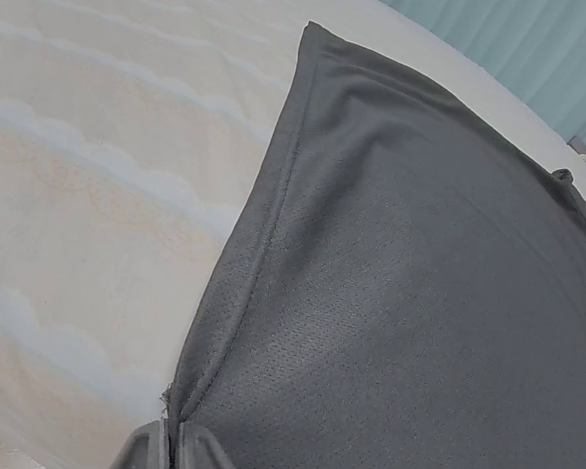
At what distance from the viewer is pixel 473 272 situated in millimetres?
204

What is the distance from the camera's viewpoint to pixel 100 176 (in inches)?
4.87

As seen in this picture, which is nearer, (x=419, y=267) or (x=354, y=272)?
(x=354, y=272)

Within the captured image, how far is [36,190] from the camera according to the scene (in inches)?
4.18

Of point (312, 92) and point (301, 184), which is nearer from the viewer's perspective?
point (301, 184)

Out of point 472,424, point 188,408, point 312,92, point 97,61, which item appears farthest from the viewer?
point 312,92

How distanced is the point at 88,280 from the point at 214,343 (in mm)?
48

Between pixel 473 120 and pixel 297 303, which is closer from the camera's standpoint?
pixel 297 303

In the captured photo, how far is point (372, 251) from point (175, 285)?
0.318 feet

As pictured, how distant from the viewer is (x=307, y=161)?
185 mm

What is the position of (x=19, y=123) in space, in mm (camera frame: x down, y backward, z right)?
(-54, -118, -119)

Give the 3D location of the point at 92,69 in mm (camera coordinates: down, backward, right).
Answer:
(-99, -165, -109)

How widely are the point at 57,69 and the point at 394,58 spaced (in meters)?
0.471

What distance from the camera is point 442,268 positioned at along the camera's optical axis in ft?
0.622

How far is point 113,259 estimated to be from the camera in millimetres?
108

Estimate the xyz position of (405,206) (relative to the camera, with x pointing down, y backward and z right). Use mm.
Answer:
(-17, -208, 66)

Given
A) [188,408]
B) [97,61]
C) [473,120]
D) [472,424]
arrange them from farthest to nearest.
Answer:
[473,120] → [97,61] → [472,424] → [188,408]

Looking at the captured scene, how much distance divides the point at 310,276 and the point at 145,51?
0.184 meters

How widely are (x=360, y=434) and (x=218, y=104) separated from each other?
0.180 meters

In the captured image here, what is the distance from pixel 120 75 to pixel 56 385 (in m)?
0.170

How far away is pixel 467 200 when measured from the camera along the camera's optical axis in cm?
25.8

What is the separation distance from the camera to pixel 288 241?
5.68 inches

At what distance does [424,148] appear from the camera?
27.4 cm
